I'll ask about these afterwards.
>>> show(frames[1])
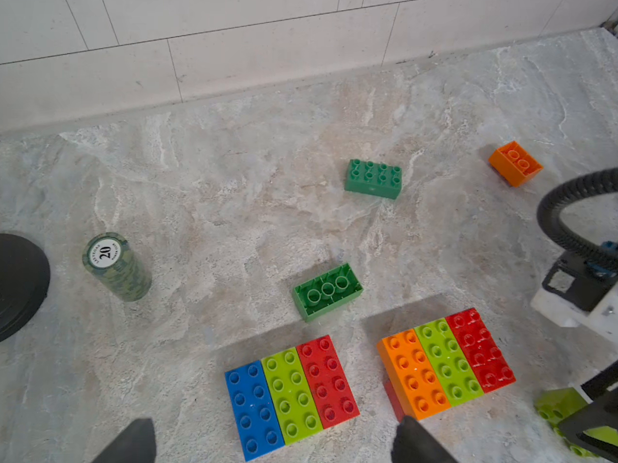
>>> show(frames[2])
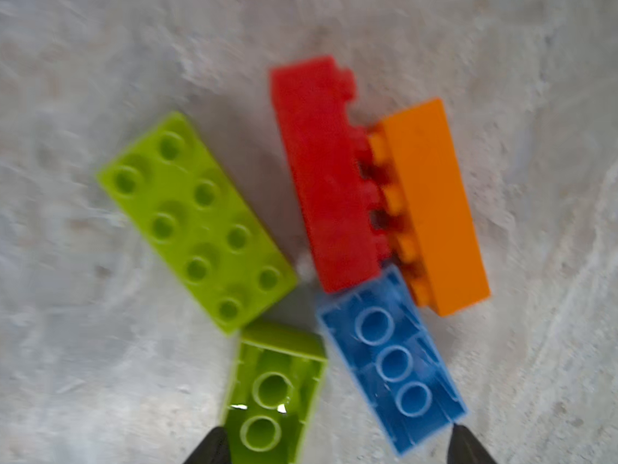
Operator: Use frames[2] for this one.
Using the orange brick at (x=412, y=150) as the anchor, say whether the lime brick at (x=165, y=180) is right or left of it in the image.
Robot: left
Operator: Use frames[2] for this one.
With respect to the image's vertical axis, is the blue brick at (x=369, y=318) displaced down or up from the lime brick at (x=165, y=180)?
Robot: down
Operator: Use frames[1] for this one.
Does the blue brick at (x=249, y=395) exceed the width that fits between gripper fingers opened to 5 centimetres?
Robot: nope
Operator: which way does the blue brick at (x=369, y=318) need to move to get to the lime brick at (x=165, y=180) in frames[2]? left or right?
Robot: left
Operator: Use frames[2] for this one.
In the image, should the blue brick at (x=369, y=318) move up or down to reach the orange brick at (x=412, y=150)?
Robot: up
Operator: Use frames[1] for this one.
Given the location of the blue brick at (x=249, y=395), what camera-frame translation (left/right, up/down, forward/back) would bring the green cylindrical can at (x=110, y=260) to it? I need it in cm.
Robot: right by 12.0 centimetres, then down by 10.0 centimetres, then back by 2.0 centimetres
